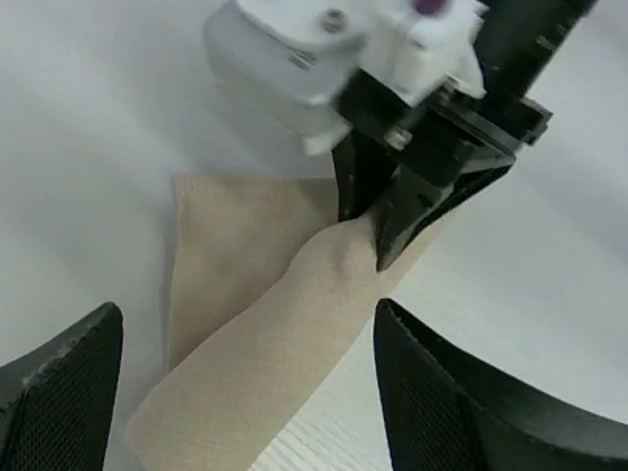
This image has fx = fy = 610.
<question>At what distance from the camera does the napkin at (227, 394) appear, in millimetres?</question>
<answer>That's 257mm.</answer>
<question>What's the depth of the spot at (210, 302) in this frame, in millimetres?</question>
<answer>Its depth is about 286mm.</answer>
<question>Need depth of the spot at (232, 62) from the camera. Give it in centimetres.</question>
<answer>Depth: 15.7cm.</answer>
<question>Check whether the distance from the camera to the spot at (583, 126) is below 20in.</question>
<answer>Yes.</answer>
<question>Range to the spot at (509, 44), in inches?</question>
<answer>The depth is 8.3in.</answer>
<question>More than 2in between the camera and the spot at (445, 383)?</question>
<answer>Yes.</answer>
